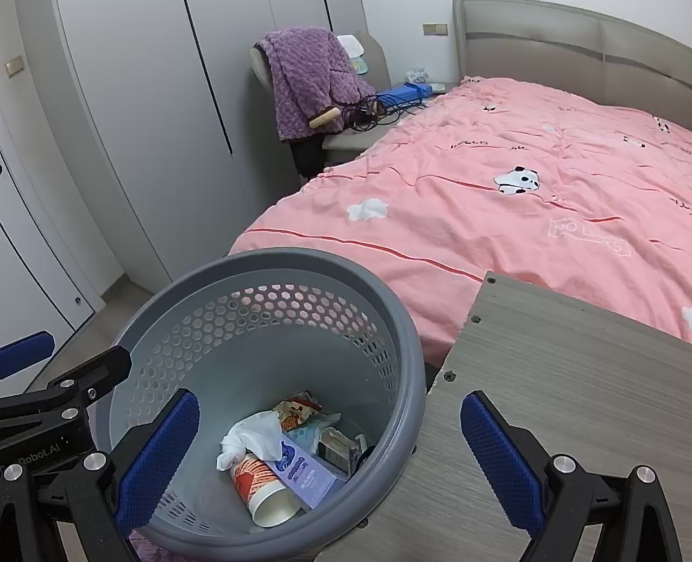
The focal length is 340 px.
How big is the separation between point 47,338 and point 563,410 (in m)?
0.349

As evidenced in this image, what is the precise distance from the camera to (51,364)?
1.145 m

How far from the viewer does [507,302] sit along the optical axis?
25.2 centimetres

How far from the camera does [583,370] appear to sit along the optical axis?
19.1 cm

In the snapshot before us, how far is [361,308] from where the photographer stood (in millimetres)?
275

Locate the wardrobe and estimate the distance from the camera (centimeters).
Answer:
(156, 99), 92.2 centimeters

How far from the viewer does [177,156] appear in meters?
1.084

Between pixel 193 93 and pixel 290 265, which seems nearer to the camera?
pixel 290 265

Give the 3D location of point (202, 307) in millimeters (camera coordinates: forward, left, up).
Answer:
(313, 144, -26)

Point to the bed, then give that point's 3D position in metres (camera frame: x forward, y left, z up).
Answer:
(574,197), at (0.491, -0.416, 0.158)

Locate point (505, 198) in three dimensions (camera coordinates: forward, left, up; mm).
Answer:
(504, -268, 141)

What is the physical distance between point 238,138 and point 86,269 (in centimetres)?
99.2

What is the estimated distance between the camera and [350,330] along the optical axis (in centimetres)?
31.3

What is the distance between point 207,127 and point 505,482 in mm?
1410

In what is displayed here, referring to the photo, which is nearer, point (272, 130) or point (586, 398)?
point (586, 398)

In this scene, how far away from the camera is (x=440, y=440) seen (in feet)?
0.593

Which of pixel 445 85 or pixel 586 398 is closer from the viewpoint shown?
pixel 586 398

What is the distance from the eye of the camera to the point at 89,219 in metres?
1.259

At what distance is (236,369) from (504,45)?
2.130 metres
